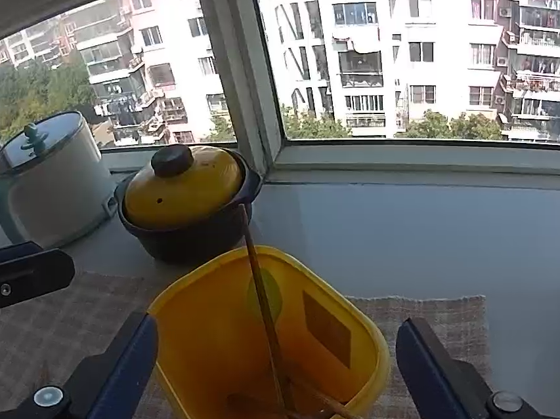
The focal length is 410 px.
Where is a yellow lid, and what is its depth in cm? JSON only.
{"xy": [183, 184], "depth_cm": 44.0}
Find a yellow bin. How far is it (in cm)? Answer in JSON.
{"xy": [209, 320], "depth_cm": 28.9}
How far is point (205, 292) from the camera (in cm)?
27.9
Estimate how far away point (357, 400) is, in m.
0.182
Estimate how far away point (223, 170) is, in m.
0.462
